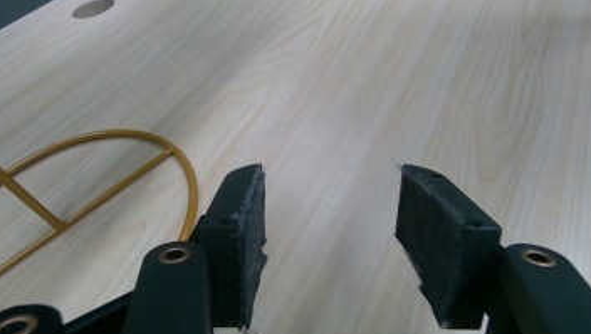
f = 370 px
Please tell me whether the point at [116, 217] or the point at [336, 284] is farther from the camera. Answer in a sentence.
Comparing the point at [336, 284] and the point at [116, 217], the more distant object is the point at [116, 217].
Are the camera and the point at [470, 120] less than 290 mm apart? (Y/N)
Y
distance camera the point at [559, 220]
Answer in a sentence.
In this image, the depth of the point at [559, 220] is roughly 179 mm.
I want the one farther from the camera, the point at [257, 237] or the point at [69, 266]. Answer in a sentence.
In this photo, of the point at [257, 237] and the point at [69, 266], the more distant one is the point at [69, 266].
Estimate how far the point at [257, 237] lies from the point at [559, 220] in the physical scene. Answer in a sentence.
The real-world distance between the point at [559, 220] and the point at [257, 237] is approximately 165 mm.
